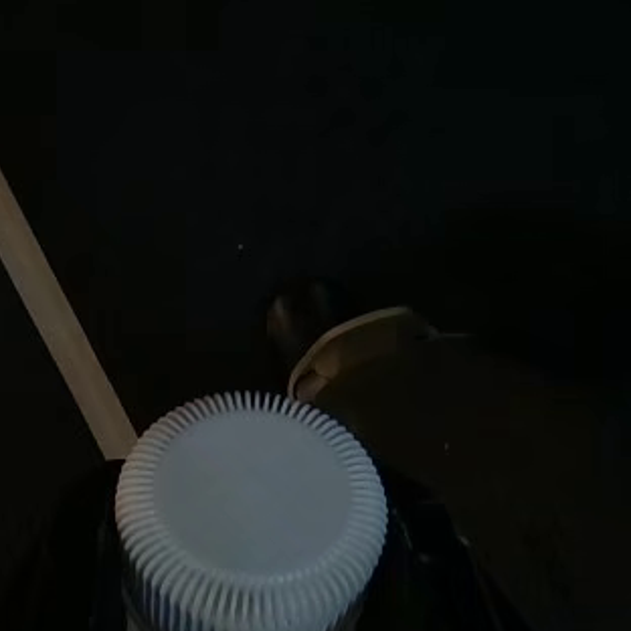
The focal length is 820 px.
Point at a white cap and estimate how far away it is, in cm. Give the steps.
Location: (251, 512)
Edges: (120, 533), (385, 533)
Size in pixels = 385 - 120 = 265 px
True size ≈ 2.6 cm
Distance from the camera = focal length × true size / size in pixels = 820 × 2.6 / 265 = 8.0 cm
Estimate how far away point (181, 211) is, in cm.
55.6
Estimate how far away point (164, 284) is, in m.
0.564
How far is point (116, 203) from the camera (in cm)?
55.7
